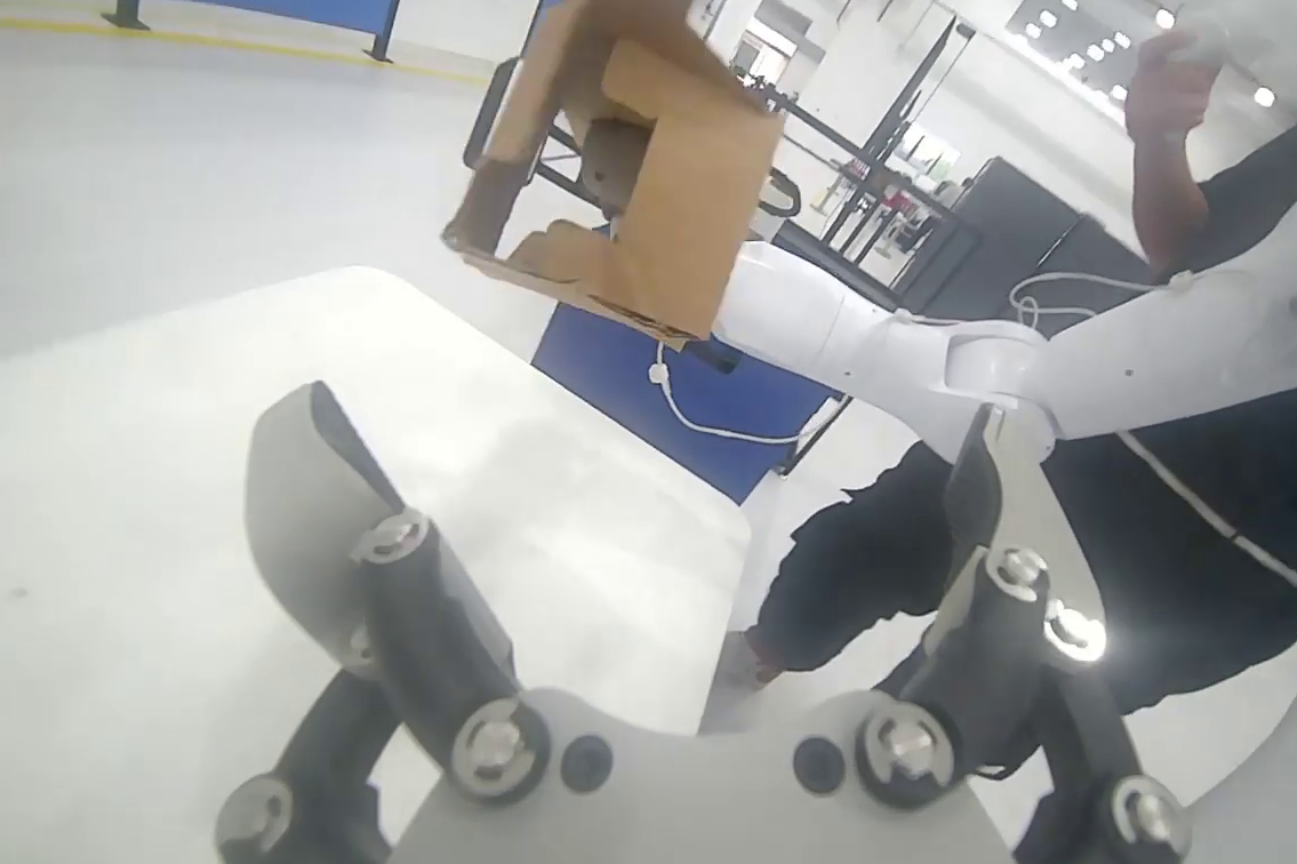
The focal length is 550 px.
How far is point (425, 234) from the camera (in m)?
2.181
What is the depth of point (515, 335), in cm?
199.7
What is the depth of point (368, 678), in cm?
7.4
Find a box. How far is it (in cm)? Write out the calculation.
Pixel: (609, 57)
Opposite edges: (514, 85), (761, 188)
Span in the image = √((761 - 514)² + (188 - 85)²) = 268 px
Actual span ≈ 8.0 cm
Distance from the camera = focal length × actual span / span in the image = 550 × 8.0 / 268 = 16.4 cm
